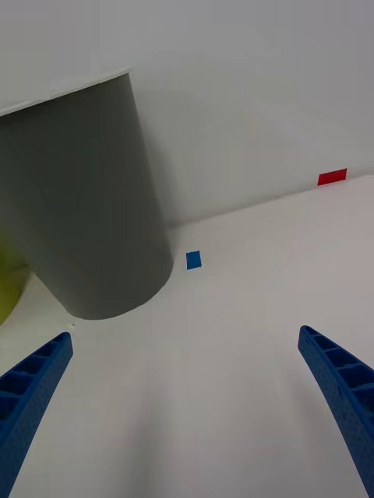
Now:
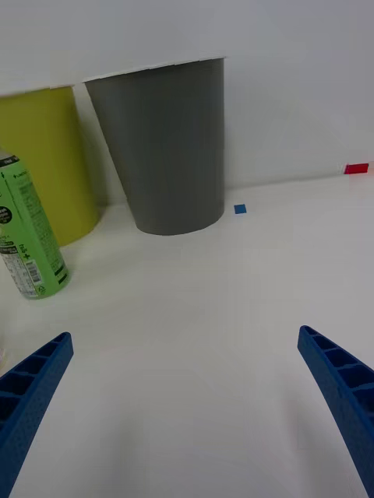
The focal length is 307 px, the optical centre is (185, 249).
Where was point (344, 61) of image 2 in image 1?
[297, 50]
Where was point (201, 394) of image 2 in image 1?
out of view
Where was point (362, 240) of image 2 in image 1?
[356, 307]
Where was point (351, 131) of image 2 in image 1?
[319, 135]
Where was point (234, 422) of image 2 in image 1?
out of view
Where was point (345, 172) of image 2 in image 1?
[318, 183]
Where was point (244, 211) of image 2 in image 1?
[198, 263]
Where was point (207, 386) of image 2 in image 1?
out of view
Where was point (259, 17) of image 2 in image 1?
[174, 6]
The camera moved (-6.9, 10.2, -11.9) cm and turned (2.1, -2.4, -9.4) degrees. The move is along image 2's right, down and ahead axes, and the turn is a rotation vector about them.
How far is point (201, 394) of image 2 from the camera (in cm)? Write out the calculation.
In image 1: out of view, so can't triangulate
Depth by eye ≈ 23.6 cm
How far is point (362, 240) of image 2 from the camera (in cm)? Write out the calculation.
In image 1: (356, 307)
Lens distortion: small
Without the rotation = (356, 307) rotated by (-2.1, 2.4, 9.4) degrees = (362, 349)
Parallax in y = 349 − 240 = 109 px
Pixels from centre = 349 − 249 = 100 px
Depth = (focal length × move down − pixels from centre × move ahead) / parallax = (307 × 10.2 − 100 × (-11.9)) / 109 = (3131.4 − (-1190)) / 109 = 4321.4 / 109 = 39.6 cm
